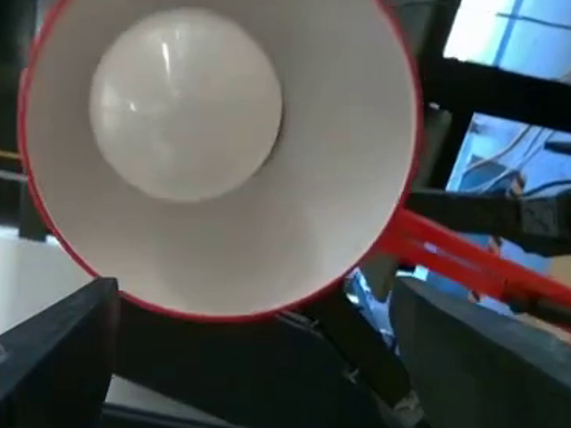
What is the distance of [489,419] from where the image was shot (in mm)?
79

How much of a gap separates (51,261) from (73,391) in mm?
3216

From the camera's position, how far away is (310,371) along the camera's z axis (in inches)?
111.30

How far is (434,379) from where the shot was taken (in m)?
0.093

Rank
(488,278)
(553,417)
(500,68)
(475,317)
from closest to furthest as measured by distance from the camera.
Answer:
(553,417), (475,317), (488,278), (500,68)

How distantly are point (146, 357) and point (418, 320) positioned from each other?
9.430 feet

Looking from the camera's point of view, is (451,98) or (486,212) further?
(451,98)

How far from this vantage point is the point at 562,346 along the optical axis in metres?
0.079

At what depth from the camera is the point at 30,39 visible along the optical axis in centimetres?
276.7

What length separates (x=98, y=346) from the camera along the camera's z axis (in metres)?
0.086

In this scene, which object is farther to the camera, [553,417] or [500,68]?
[500,68]

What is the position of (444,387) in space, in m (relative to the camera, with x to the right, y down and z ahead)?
(0.027, 0.030, 0.090)

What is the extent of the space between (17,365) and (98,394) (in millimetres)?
29

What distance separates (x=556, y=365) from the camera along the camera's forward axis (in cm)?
7.2

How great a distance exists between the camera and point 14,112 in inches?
112.52

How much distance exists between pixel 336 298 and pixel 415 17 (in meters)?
0.546

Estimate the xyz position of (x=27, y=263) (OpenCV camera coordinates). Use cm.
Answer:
(-162.3, 31.3, 294.8)

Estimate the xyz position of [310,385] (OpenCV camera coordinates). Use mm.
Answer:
(126, 956, 2842)

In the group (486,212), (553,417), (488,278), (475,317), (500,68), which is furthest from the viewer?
(500,68)

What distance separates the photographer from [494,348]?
0.078m

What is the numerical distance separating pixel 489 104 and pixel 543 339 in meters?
0.874

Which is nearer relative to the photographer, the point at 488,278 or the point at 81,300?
the point at 81,300

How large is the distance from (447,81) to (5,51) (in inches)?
111.06
